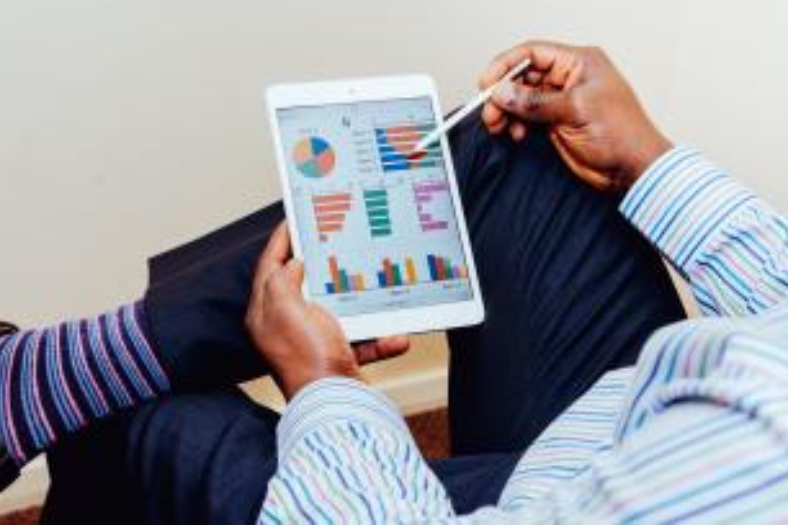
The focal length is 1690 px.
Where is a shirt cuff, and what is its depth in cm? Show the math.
Pixel: (683, 204)
Edge pixels: (637, 227), (732, 178)
Span in pixels = sqrt((732 - 637)^2 + (227 - 178)^2) = 107 px
Physical span ≈ 7.9 cm
Depth = focal length * physical span / span in pixels = 1690 * 7.9 / 107 = 124.8 cm
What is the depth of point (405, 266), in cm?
126.7
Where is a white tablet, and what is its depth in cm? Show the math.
Pixel: (374, 204)
Edge pixels: (328, 83), (423, 330)
Span in pixels = sqrt((423 - 328)^2 + (330 - 83)^2) = 265 px
Physical span ≈ 19.9 cm
Depth = focal length * physical span / span in pixels = 1690 * 19.9 / 265 = 126.9 cm
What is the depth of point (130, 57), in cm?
142.8
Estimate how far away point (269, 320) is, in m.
1.18
